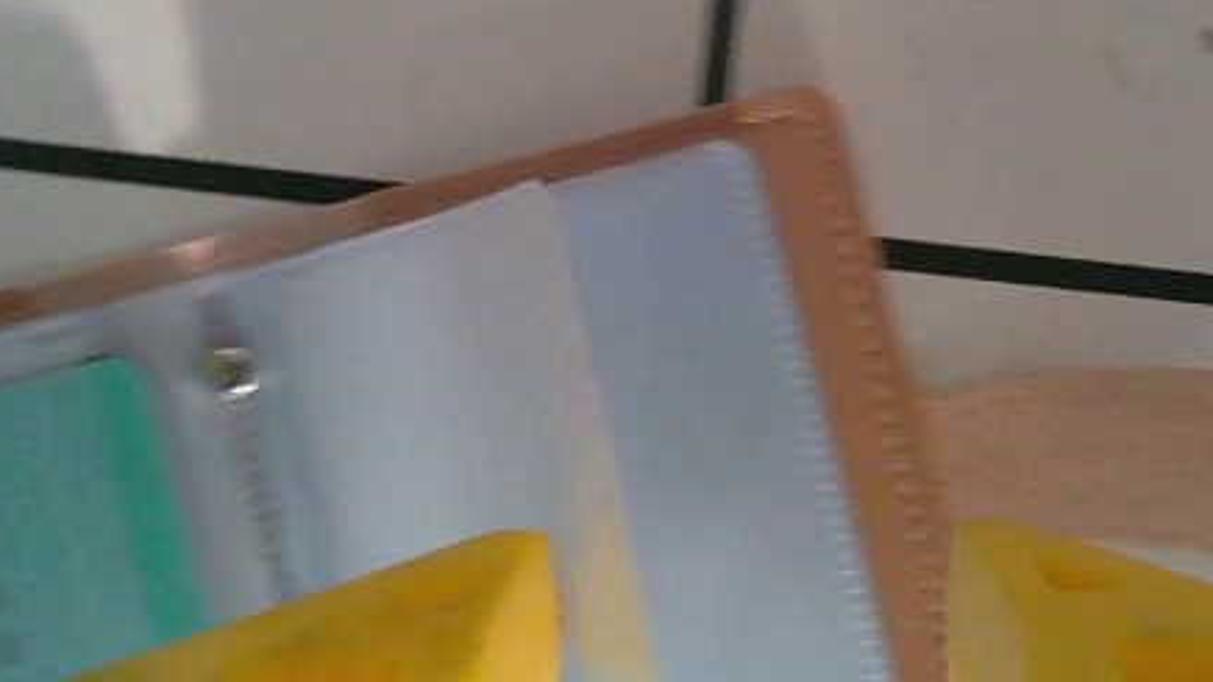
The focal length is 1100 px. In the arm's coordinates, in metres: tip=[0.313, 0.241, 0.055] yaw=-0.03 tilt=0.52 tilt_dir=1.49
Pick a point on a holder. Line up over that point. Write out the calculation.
Holder: at (669, 338)
Where the gripper would land: (737, 477)
Gap right in the image: about -0.009 m
Gap up in the image: about 0.018 m
Image right, in the arm's axes = (cos(yaw), sin(yaw)) = (cos(-0.03), sin(-0.03)) = (1.000, -0.030)
Image up, in the arm's axes = (-sin(yaw), cos(yaw)) = (0.030, 1.000)
Move = gap right * image right + gap up * image up = -0.009 * (1.000, -0.030) + 0.018 * (0.030, 1.000) = (-0.008, 0.018) m
New position = tip + move = (0.313, 0.241) + (-0.008, 0.018) = (0.305, 0.259) m
Length of the move = sqrt((-0.008)^2 + 0.018^2) = 0.01970 m
Lined up before the move (within 0.02 m)? 0.01970 < 0.02, so yes
